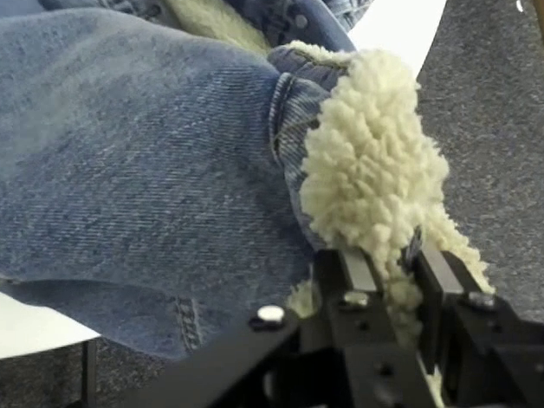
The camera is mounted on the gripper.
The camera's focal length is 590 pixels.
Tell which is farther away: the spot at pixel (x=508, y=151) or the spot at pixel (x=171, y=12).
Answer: The spot at pixel (x=508, y=151).
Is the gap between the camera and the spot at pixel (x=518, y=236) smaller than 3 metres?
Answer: Yes.
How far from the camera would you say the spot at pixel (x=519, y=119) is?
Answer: Approximately 1.80 metres.
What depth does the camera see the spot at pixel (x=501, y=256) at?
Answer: Approximately 1.79 metres.
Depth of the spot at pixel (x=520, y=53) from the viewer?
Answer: Approximately 1.78 metres.
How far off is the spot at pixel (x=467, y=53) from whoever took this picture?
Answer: Approximately 1.71 metres.
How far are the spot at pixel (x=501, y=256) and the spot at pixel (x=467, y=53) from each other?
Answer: Approximately 0.61 metres.
